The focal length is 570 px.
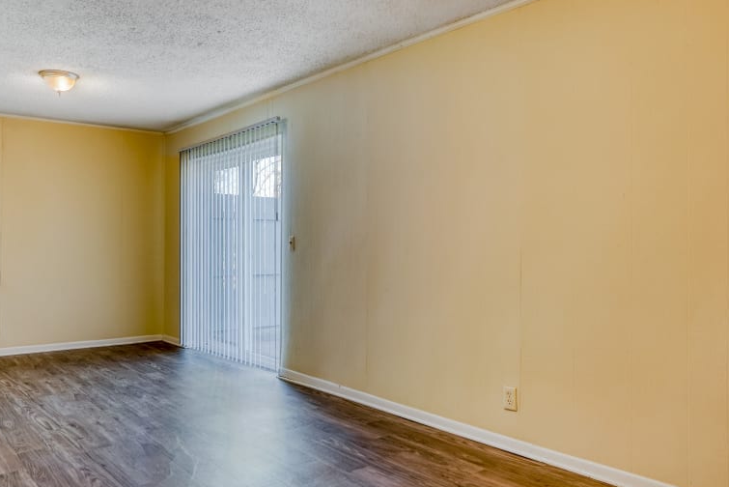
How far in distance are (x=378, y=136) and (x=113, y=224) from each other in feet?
12.6

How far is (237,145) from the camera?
5305 millimetres

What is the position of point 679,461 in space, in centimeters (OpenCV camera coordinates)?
(132, 92, 250)

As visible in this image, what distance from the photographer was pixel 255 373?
193 inches

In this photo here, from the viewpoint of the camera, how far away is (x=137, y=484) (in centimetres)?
260

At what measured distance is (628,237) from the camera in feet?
8.72

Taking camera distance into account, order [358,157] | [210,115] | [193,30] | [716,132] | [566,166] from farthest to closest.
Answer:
[210,115]
[358,157]
[193,30]
[566,166]
[716,132]

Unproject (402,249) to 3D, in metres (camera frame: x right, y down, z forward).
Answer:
(0.24, 0.04, 3.73)

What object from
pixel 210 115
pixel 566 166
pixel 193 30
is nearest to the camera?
pixel 566 166

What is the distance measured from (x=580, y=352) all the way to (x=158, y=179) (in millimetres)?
5312

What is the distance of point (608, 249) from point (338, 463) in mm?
1680

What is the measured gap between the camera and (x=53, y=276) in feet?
19.4

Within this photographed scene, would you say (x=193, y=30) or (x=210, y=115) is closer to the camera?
(x=193, y=30)

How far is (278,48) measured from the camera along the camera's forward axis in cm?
382

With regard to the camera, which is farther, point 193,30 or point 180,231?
point 180,231

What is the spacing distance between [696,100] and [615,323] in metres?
1.03

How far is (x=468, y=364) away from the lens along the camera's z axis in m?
3.32

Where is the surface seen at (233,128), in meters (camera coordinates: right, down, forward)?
(-1.28, -1.11, 5.43)

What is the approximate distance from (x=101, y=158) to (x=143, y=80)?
2113mm

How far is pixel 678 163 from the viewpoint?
8.22ft

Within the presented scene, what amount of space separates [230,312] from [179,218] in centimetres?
149

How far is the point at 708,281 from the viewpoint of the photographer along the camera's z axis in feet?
7.93
